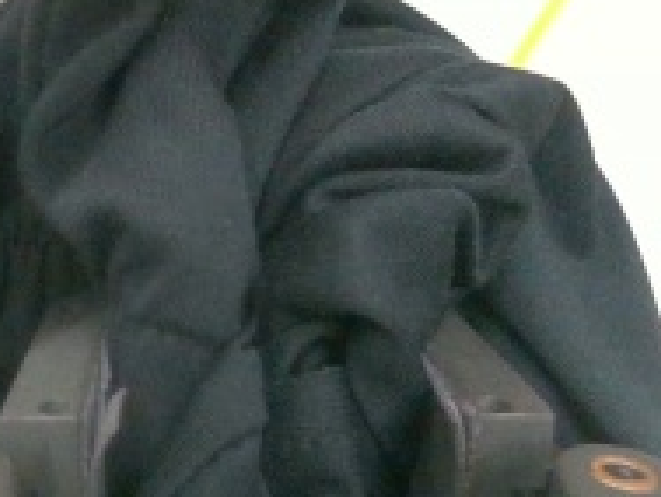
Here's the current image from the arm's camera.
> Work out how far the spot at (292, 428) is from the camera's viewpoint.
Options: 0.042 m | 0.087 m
0.087 m
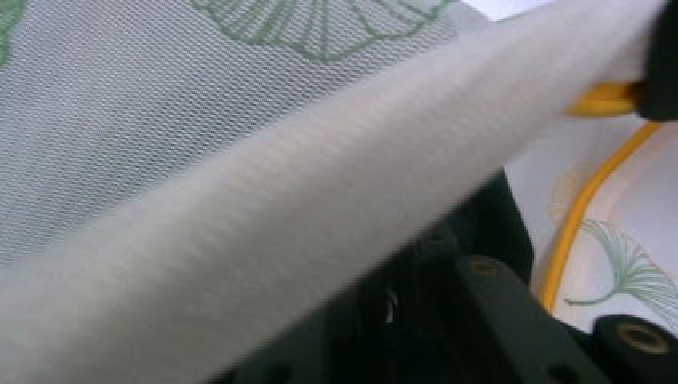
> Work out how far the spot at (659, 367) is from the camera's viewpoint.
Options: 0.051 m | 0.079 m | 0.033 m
0.051 m
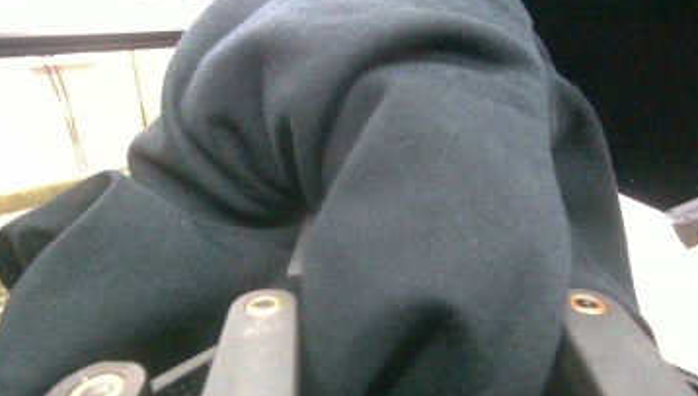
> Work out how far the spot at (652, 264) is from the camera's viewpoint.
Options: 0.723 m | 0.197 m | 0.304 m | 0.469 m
0.469 m
